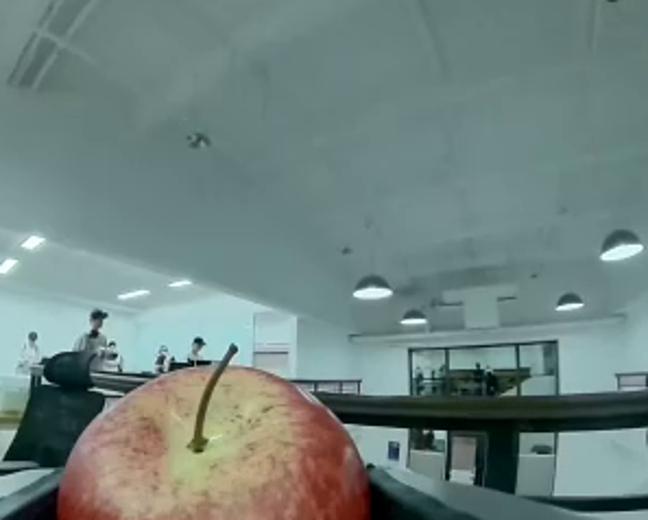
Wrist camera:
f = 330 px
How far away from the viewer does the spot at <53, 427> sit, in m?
Depth: 0.943 meters.
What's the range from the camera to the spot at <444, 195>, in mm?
Roughly 4551 millimeters.
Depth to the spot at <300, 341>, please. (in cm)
Its depth is about 552.5 centimeters.
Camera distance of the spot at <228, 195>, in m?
The depth is 4.061 meters.
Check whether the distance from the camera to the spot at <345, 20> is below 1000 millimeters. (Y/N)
N
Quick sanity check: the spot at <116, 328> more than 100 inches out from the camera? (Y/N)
Y
